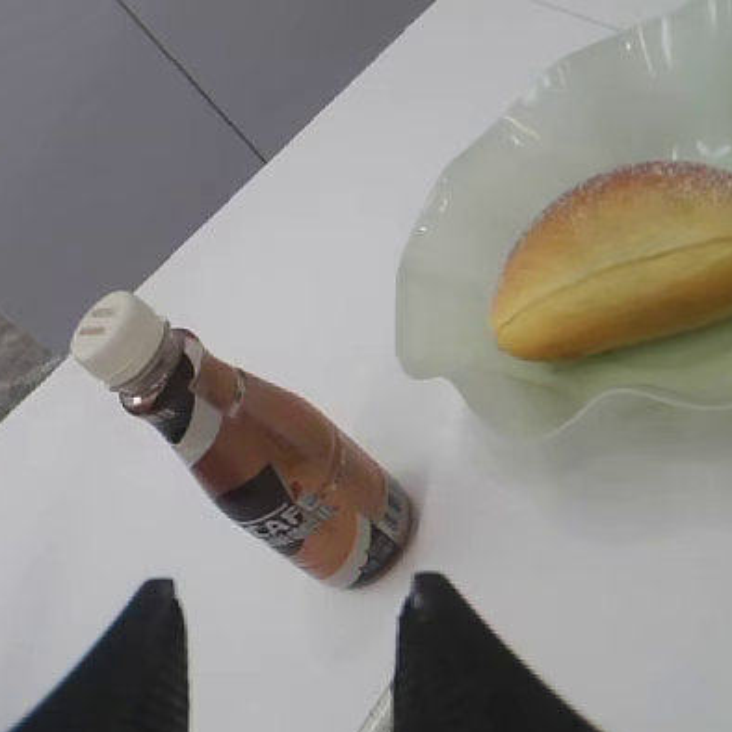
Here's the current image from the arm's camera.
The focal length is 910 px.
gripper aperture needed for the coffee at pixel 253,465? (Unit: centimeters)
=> approx. 4.8 centimeters
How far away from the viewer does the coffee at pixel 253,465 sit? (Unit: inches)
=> approx. 13.6 inches
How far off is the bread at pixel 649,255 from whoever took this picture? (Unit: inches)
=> approx. 12.8 inches
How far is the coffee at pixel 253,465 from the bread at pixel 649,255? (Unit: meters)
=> approx. 0.162 meters
